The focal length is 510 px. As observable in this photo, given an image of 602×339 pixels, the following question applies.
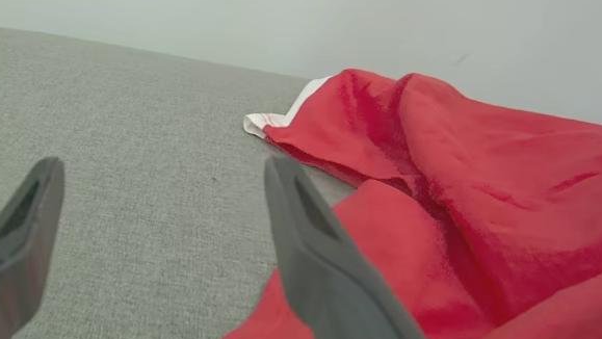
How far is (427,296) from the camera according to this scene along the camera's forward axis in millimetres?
228

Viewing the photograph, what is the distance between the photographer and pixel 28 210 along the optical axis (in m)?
0.082

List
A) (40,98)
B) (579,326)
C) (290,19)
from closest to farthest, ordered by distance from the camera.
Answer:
(579,326)
(40,98)
(290,19)

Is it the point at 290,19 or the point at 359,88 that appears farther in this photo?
the point at 290,19

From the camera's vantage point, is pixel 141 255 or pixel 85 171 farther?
pixel 85 171

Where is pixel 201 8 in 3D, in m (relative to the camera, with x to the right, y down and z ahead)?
(-0.111, -0.183, 0.563)

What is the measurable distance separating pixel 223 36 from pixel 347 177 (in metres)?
0.343

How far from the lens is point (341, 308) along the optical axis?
0.076m

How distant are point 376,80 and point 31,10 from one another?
0.420m

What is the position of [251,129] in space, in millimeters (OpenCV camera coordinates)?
(-32, -25, 330)

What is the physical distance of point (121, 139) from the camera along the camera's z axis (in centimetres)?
28.4

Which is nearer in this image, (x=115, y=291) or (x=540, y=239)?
(x=115, y=291)

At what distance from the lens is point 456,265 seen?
0.822ft

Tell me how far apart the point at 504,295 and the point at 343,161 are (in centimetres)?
10.1

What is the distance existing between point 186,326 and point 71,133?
14.1 cm

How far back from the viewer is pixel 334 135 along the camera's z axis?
318mm

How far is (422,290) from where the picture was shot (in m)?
0.229

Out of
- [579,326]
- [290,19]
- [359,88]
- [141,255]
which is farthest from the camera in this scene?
[290,19]

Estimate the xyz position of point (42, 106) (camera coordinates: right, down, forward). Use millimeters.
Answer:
(-162, -39, 295)

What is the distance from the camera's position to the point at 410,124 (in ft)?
1.008

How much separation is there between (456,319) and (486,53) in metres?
0.476

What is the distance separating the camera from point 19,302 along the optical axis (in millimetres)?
75

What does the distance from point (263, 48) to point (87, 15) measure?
21.1 centimetres
